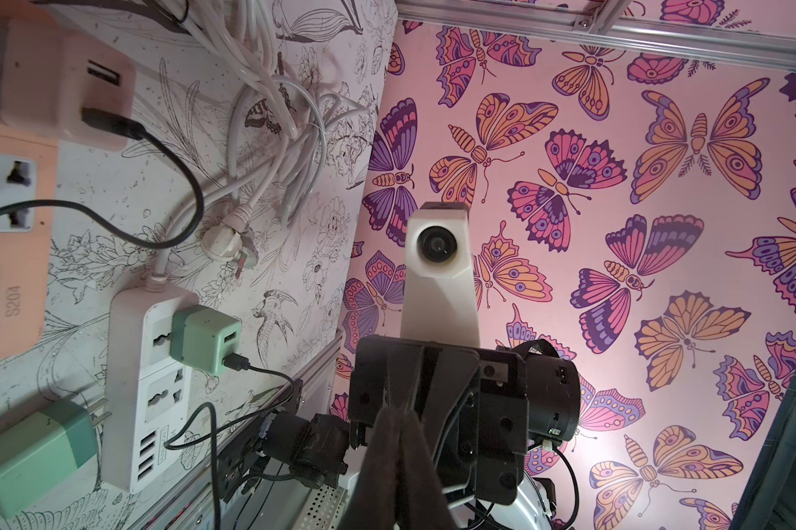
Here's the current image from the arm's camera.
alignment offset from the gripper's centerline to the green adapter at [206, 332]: left by 15.0 centimetres, down by 6.7 centimetres
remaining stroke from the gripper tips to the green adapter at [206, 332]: 12.2 centimetres
